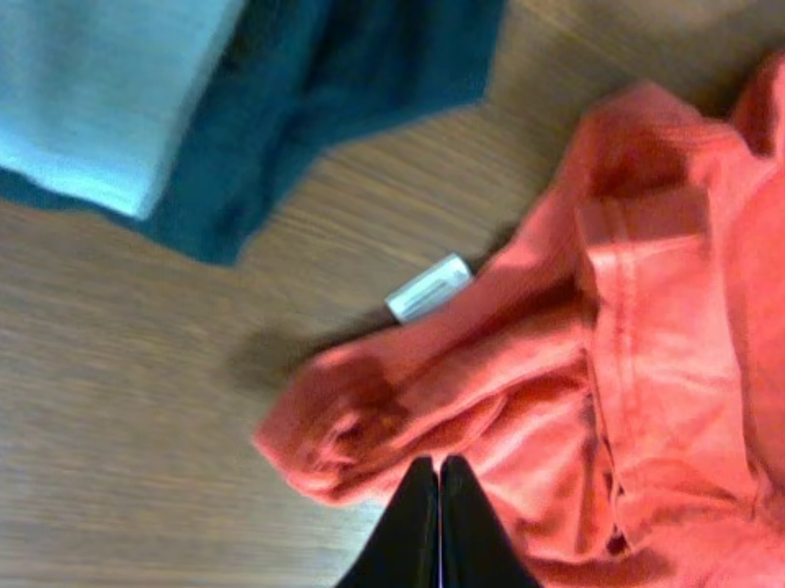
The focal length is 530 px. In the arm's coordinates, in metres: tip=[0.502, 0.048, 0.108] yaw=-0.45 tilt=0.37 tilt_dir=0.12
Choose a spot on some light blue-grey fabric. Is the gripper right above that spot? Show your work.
Light blue-grey fabric: at (62, 80)
Going straight down, the gripper lands at: (348, 310)
Offset right in the picture ≈ -0.060 m
Offset up in the picture ≈ 0.070 m
Picture right, in the arm's axes = (cos(yaw), sin(yaw)) = (cos(-0.45), sin(-0.45)) = (0.900, -0.435)
Picture up, in the arm's axes = (-sin(yaw), cos(yaw)) = (0.435, 0.900)
Move = offset right × picture right + offset up × picture up = -0.060 × (0.900, -0.435) + 0.070 × (0.435, 0.900) = (-0.024, 0.089) m
Goal = tip + move = (0.502, 0.048) + (-0.024, 0.089) = (0.478, 0.137) m
Distance to move = √((-0.024)² + 0.089²) = 0.092 m
Lined up (within 0.02 m)? 0.092 ≥ 0.02, so no
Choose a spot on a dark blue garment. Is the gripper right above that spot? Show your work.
Dark blue garment: at (339, 67)
Going straight down, the gripper lands at: (348, 310)
Offset right in the picture ≈ -0.004 m
Offset up in the picture ≈ 0.081 m
Picture right, in the arm's axes = (cos(yaw), sin(yaw)) = (cos(-0.45), sin(-0.45)) = (0.900, -0.435)
Picture up, in the arm's axes = (-sin(yaw), cos(yaw)) = (0.435, 0.900)
Move = offset right × picture right + offset up × picture up = -0.004 × (0.900, -0.435) + 0.081 × (0.435, 0.900) = (0.032, 0.075) m
Goal = tip + move = (0.502, 0.048) + (0.032, 0.075) = (0.534, 0.123) m
Distance to move = √(0.032² + 0.075²) = 0.082 m
Lined up (within 0.02 m)? 0.082 ≥ 0.02, so no
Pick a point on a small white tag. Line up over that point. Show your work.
Small white tag: at (422, 294)
Going straight down, the gripper lands at: (348, 310)
Offset right in the picture ≈ 0.029 m
Offset up in the picture ≈ 0.004 m
Picture right, in the arm's axes = (cos(yaw), sin(yaw)) = (cos(-0.45), sin(-0.45)) = (0.900, -0.435)
Picture up, in the arm's axes = (-sin(yaw), cos(yaw)) = (0.435, 0.900)
Move = offset right × picture right + offset up × picture up = 0.029 × (0.900, -0.435) + 0.004 × (0.435, 0.900) = (0.028, -0.009) m
Goal = tip + move = (0.502, 0.048) + (0.028, -0.009) = (0.530, 0.039) m
Distance to move = √(0.028² + (-0.009)²) = 0.029 m
Lined up to begin with (within 0.02 m)? 0.029 ≥ 0.02, so no
